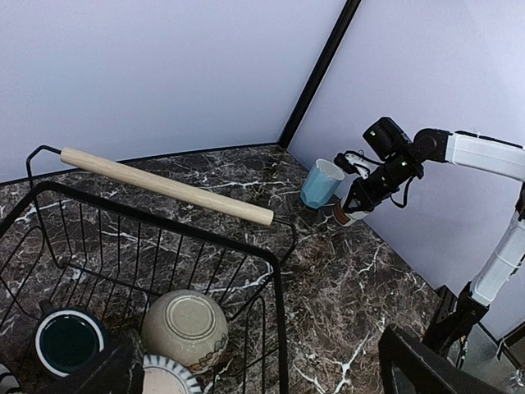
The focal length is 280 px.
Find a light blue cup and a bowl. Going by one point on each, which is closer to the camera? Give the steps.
Light blue cup: at (325, 176), depth ~ 64.7 cm
Bowl: at (184, 327), depth ~ 28.4 cm
Depths: 28.4 < 64.7
Answer: bowl
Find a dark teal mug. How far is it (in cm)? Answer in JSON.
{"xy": [70, 336], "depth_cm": 20.2}
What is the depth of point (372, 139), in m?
0.511
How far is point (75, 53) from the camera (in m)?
0.378
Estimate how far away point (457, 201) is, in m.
0.629
